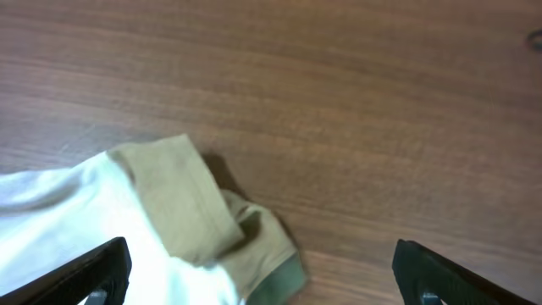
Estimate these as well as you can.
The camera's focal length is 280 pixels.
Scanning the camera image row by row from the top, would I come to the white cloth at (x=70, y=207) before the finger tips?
Yes.
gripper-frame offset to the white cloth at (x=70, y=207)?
The gripper should go 4.8 inches left, 1.2 inches down and 2.6 inches forward.
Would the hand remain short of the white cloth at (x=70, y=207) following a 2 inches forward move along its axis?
Yes.
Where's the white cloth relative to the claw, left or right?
The white cloth? left.
